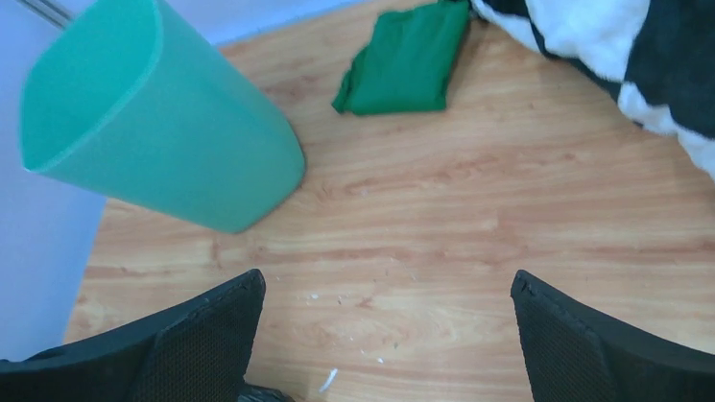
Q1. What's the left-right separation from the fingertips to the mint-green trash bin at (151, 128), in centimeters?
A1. Left: 24.7 cm

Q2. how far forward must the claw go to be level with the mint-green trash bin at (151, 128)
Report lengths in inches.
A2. Approx. 10.1 in

